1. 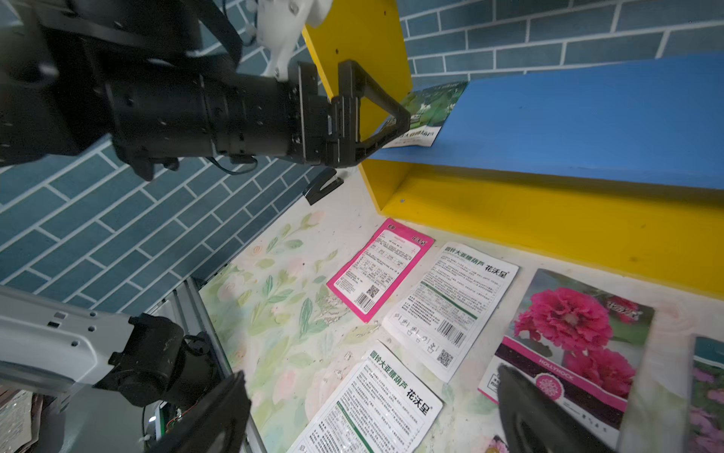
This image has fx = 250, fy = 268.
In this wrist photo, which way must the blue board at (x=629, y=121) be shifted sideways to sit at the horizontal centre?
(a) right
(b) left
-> (b) left
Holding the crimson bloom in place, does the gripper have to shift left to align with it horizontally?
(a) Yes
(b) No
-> (b) No
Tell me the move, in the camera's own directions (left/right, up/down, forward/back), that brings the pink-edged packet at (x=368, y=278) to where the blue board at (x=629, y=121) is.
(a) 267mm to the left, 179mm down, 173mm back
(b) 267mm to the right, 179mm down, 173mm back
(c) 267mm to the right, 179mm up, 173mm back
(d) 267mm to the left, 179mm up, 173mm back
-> (c) 267mm to the right, 179mm up, 173mm back
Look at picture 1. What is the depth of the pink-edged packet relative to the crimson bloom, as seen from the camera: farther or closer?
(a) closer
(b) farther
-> (b) farther
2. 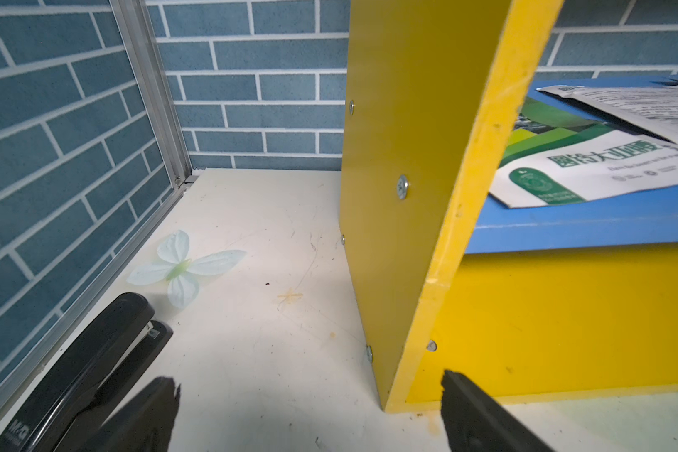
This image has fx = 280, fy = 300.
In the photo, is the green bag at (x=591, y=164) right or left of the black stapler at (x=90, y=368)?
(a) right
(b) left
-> (a) right
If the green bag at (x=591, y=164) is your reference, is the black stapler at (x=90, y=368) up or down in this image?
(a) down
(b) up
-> (a) down
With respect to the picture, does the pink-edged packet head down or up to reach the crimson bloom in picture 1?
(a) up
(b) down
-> (b) down
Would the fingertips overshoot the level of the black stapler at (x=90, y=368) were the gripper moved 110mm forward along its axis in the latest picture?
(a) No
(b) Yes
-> (b) Yes
